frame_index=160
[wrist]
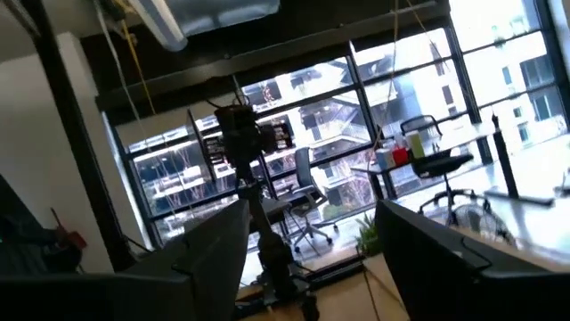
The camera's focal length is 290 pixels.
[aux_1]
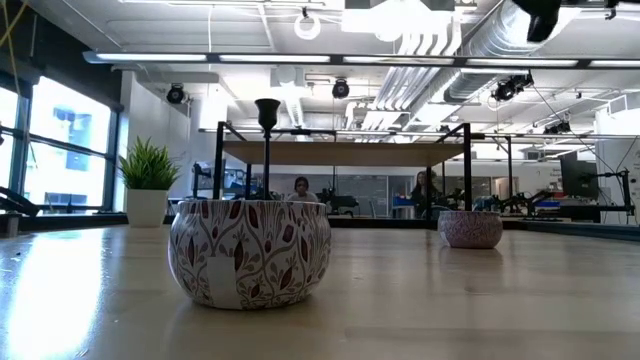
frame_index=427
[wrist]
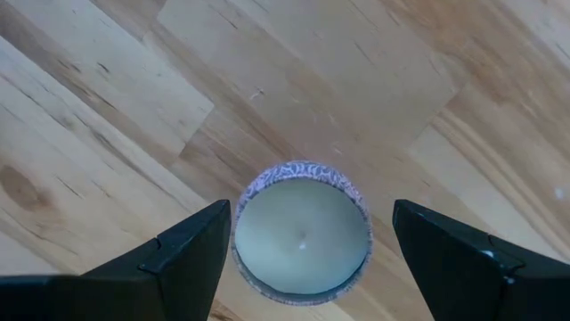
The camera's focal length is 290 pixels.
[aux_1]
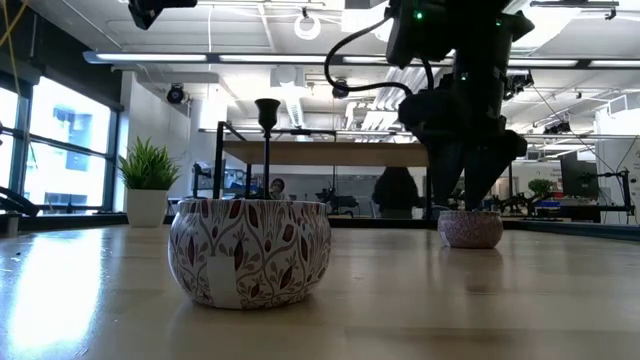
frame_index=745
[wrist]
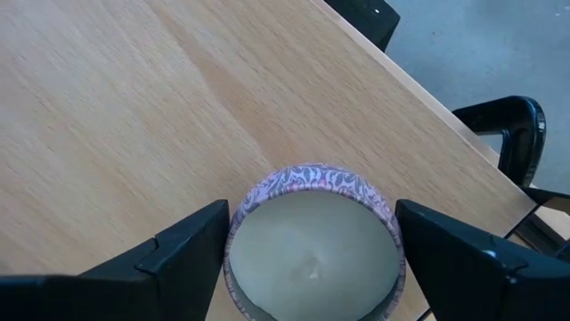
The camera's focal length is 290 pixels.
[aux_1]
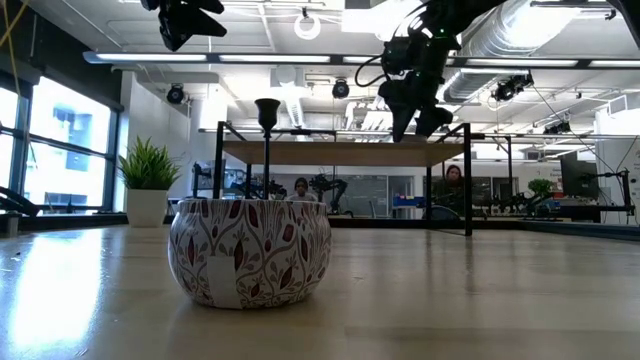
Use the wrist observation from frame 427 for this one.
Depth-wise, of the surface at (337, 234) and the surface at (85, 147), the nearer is the surface at (337, 234).
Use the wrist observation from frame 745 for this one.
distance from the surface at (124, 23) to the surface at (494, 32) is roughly 4 feet
